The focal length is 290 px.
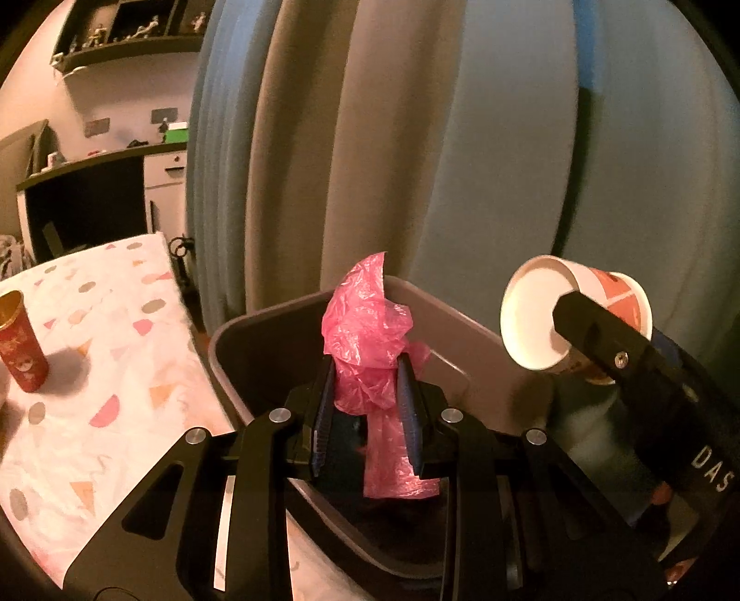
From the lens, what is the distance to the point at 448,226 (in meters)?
0.271

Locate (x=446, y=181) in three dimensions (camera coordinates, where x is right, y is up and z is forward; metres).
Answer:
(0.078, 0.112, 0.257)

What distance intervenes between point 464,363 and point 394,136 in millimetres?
254

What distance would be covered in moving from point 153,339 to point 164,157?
1.125 m

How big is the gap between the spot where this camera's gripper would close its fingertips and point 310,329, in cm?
14.7

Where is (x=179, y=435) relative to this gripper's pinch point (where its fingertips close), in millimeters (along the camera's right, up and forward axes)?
(-132, -65, 18)

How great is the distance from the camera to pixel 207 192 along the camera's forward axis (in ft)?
2.110

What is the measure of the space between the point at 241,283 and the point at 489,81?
513 mm

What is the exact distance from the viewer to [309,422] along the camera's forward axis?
0.240 ft

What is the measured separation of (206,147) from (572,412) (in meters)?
0.935

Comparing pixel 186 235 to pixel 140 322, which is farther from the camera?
pixel 186 235

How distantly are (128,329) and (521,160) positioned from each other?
1.356ft

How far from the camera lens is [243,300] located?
0.530 meters

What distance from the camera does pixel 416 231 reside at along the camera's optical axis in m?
0.311

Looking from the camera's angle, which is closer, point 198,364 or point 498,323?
point 198,364

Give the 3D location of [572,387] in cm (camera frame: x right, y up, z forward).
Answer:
(17.9, -8.1, 18.9)

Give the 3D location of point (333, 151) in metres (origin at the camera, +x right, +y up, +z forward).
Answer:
(-0.038, 0.163, 0.291)

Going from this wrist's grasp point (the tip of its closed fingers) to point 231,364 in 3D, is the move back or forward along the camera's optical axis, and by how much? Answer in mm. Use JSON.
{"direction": "forward", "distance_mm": 67}

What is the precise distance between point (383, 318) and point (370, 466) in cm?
7.4

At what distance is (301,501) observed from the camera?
118mm

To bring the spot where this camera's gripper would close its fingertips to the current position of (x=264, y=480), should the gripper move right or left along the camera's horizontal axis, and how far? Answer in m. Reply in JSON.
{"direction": "left", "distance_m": 0.023}

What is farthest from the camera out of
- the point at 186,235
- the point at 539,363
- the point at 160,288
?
the point at 186,235

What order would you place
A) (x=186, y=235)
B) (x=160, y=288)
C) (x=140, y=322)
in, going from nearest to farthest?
(x=140, y=322) → (x=160, y=288) → (x=186, y=235)

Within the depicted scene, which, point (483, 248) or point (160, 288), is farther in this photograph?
point (160, 288)

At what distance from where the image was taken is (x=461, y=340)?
288mm

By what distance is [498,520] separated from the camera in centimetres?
3.9

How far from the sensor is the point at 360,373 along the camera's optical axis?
0.114m
